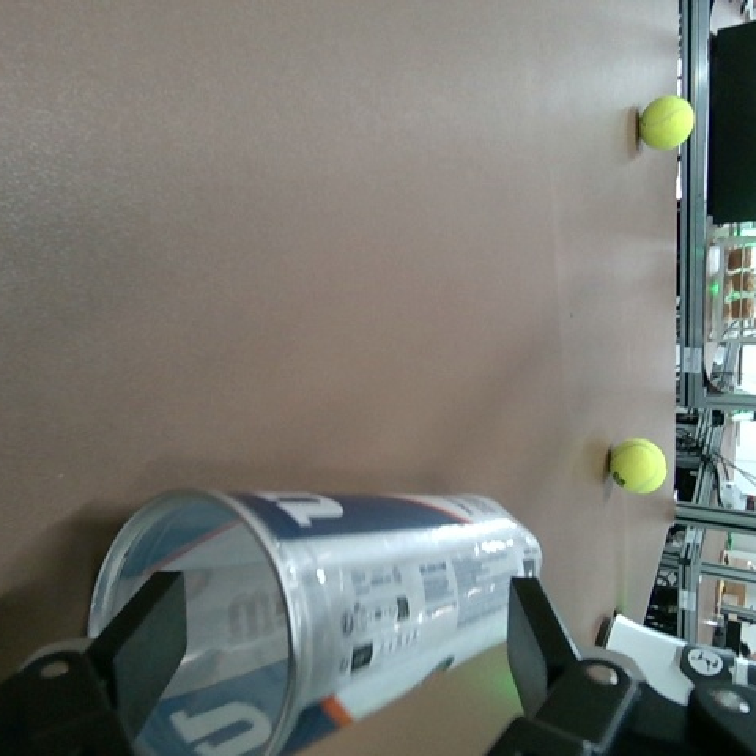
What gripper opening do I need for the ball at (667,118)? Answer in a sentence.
The width of the ball at (667,118) is 2.6 inches.
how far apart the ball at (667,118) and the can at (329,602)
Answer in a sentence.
The can at (329,602) lies at a distance from the ball at (667,118) of about 33.1 inches.
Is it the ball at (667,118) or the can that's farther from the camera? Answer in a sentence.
Between the can and the ball at (667,118), the one that lies farther from the camera is the ball.
